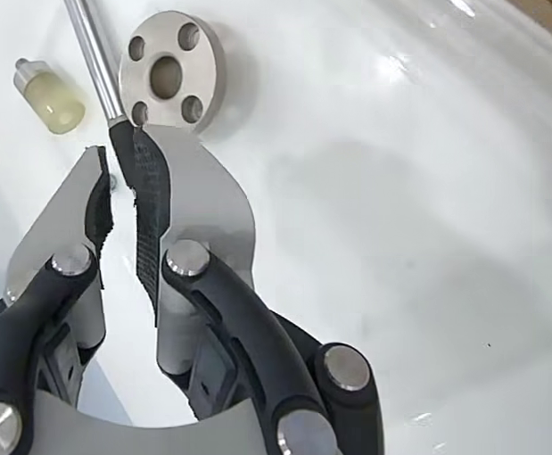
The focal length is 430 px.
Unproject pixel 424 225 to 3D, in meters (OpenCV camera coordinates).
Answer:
(0.049, 0.000, 0.168)

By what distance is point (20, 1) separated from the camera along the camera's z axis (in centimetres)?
23.8

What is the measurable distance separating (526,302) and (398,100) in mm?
76

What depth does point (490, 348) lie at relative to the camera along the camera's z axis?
167 mm

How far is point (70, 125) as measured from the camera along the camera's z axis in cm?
22.9

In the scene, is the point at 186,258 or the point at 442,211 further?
the point at 442,211

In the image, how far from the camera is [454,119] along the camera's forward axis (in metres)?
0.16

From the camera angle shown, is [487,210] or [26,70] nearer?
[487,210]

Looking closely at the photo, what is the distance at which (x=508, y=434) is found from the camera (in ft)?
0.56

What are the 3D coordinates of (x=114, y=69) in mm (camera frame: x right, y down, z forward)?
(-90, -82, 213)

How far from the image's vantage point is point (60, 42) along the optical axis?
0.757 feet

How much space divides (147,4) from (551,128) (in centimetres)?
17.6

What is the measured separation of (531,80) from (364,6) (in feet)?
0.19

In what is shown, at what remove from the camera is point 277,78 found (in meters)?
0.18

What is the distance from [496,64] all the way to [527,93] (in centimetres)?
1.2

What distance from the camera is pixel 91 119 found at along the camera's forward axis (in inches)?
9.13

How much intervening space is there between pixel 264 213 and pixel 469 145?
0.08 metres

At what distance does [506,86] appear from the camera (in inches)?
5.76

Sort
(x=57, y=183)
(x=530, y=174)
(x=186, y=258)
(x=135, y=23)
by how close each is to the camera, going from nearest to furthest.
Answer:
(x=186, y=258), (x=530, y=174), (x=135, y=23), (x=57, y=183)

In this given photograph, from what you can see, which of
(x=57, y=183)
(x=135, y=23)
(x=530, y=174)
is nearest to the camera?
(x=530, y=174)

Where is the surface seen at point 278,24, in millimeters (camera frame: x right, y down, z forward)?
(0, -81, 172)

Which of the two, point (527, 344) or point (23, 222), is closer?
point (527, 344)

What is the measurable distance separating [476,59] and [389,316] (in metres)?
0.10
